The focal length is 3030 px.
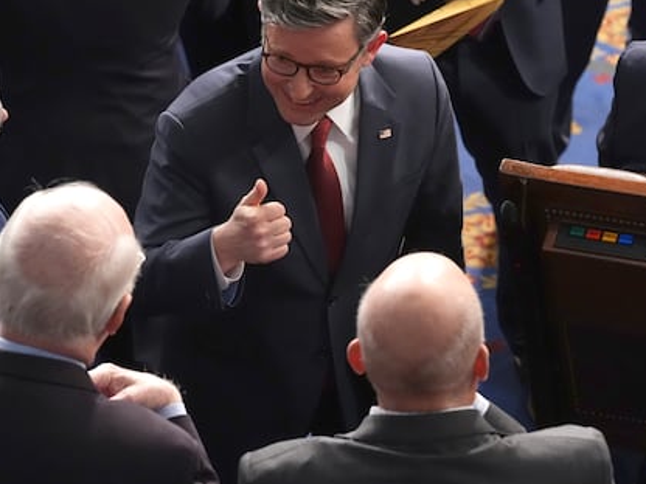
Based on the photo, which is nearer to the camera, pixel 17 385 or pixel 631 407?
pixel 17 385

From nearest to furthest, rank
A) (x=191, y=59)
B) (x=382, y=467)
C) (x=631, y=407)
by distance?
(x=382, y=467) → (x=631, y=407) → (x=191, y=59)

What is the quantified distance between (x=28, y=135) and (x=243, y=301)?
122 centimetres

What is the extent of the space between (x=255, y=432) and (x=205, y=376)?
171mm

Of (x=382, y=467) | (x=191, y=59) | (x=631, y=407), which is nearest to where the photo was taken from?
(x=382, y=467)

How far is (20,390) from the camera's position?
4208 mm

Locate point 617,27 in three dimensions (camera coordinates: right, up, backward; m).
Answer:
(1.13, 0.82, -11.60)

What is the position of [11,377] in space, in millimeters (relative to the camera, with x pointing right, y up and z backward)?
(-436, -190, -4239)

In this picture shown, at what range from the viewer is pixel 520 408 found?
7974 mm

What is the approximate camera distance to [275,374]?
592cm

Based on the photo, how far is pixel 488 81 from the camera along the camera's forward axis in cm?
782

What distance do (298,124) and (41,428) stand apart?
1592mm

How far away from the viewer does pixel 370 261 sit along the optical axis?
5.79 m

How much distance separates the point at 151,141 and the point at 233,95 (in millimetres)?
1354

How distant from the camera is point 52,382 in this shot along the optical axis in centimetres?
423

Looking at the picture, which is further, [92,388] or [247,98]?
[247,98]

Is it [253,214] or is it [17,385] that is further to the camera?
[253,214]

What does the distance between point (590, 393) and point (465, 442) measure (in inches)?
90.1

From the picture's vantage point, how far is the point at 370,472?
163 inches

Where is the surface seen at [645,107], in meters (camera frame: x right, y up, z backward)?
(0.64, 0.27, -6.04)

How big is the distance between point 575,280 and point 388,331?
68.6 inches

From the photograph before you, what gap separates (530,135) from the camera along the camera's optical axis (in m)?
8.01

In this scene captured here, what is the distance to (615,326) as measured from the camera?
5984 millimetres
